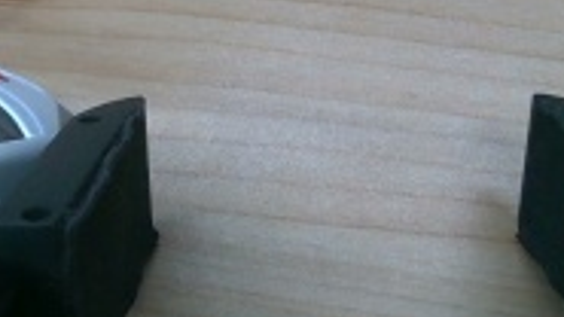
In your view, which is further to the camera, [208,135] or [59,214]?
[208,135]

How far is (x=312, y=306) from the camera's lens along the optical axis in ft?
0.343

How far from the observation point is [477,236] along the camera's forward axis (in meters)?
0.109

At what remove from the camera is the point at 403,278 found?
0.106 meters

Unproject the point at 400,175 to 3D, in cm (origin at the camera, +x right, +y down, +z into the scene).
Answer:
(2.0, 0.3, 11.4)

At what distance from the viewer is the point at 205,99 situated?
12.0 cm

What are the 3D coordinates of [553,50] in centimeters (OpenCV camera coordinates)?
(5.2, -2.1, 12.5)

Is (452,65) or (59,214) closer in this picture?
(59,214)

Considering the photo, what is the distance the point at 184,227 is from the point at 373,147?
0.035 meters

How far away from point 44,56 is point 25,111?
0.043 metres

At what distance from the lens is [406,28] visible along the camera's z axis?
0.127 m

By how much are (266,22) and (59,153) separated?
65mm

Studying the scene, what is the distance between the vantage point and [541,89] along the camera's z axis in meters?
0.121

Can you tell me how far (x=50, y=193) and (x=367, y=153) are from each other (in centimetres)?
6.4

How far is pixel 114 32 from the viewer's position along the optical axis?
0.127 meters

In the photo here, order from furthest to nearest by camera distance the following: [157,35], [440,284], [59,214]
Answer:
1. [157,35]
2. [440,284]
3. [59,214]

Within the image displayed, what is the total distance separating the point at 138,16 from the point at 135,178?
0.058 m

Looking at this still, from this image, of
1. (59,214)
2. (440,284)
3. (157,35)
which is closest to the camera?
(59,214)

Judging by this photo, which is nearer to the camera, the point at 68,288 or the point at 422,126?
the point at 68,288

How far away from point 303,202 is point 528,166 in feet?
0.122

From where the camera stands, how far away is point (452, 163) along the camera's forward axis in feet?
0.377

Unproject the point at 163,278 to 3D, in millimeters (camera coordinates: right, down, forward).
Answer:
(-19, 19, 106)

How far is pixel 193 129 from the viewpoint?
0.118 meters
